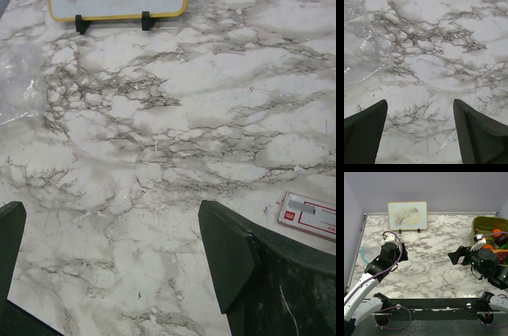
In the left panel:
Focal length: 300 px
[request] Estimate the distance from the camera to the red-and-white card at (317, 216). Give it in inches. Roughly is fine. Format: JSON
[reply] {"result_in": 13}
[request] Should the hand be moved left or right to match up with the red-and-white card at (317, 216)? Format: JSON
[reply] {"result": "right"}
